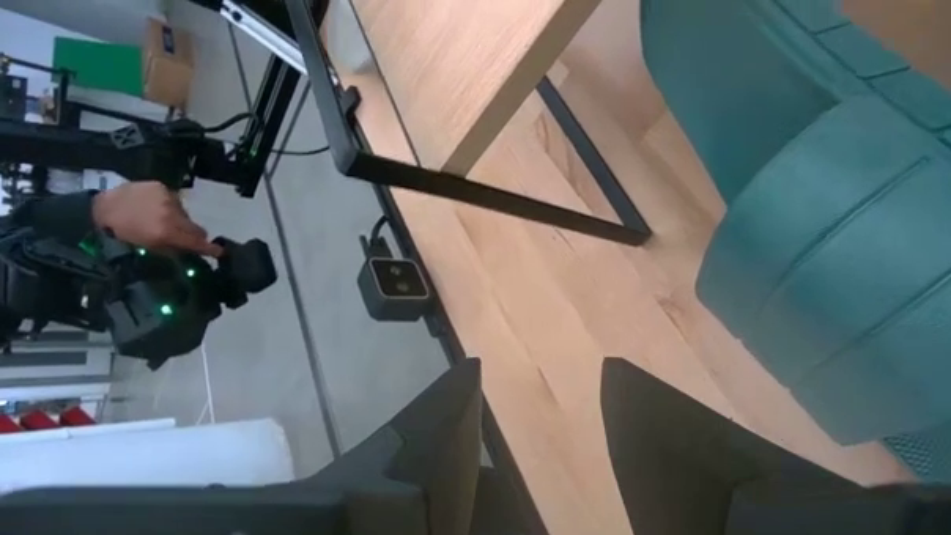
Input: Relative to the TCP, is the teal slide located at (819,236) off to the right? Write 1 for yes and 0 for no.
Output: 1
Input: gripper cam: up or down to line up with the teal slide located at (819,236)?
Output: Go up.
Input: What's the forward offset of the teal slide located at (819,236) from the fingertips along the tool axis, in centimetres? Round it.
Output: Roughly 3 cm.
